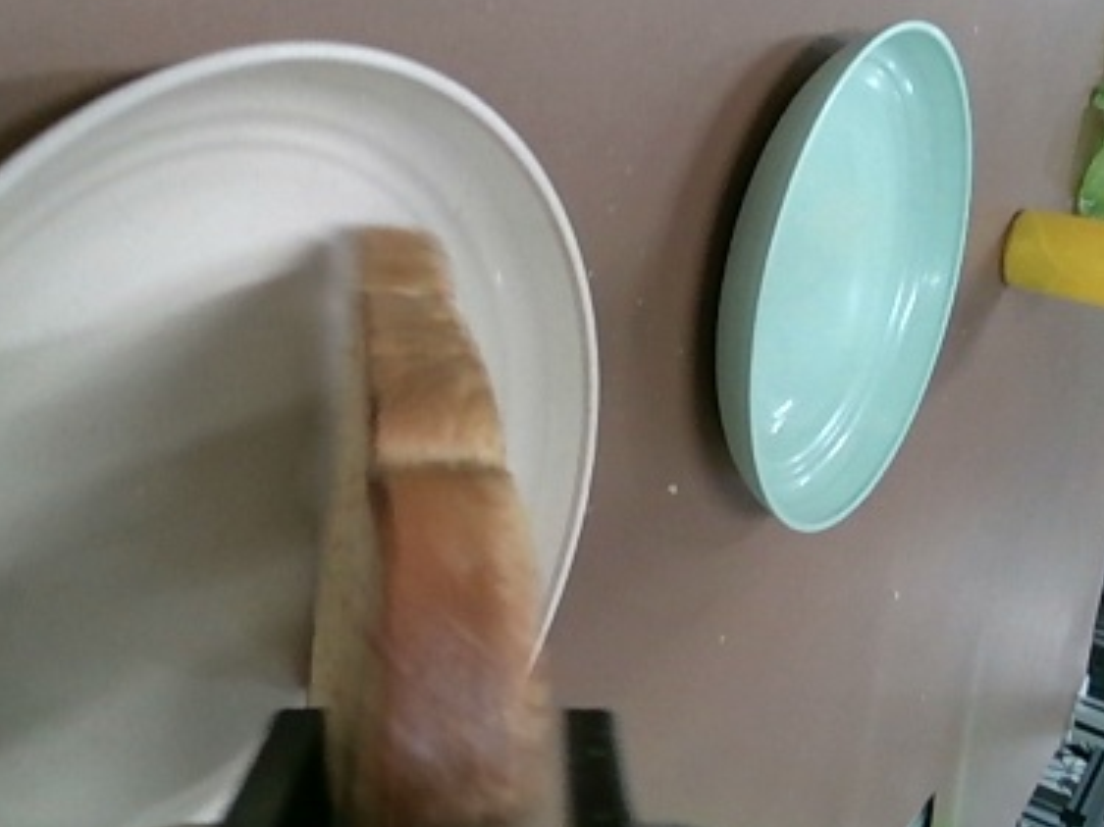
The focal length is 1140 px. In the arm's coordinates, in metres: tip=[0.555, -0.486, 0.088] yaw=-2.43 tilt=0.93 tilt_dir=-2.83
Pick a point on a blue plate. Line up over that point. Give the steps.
Blue plate: pixel (855, 210)
Going straight down, the gripper lands at: (103, 565)
Offset right in the picture: about 0.349 m
Offset up in the picture: about -0.015 m (measured parallel to the ground, though from here the point appears above the landing spot)
Picture right, in the arm's axes = (cos(yaw), sin(yaw)) = (cos(-2.43), sin(-2.43)) = (-0.757, -0.653)
Picture up, in the arm's axes = (-sin(yaw), cos(yaw)) = (0.653, -0.757)
Move = offset right * picture right + offset up * picture up = 0.349 * (-0.757, -0.653) + (-0.015) * (0.653, -0.757) = (-0.274, -0.217) m
New position = tip + move = (0.555, -0.486) + (-0.274, -0.217) = (0.281, -0.703) m
Distance to move = sqrt((-0.274)^2 + (-0.217)^2) = 0.350 m
Lined up before moving (within 0.02 m)? 0.350 >= 0.02, so no
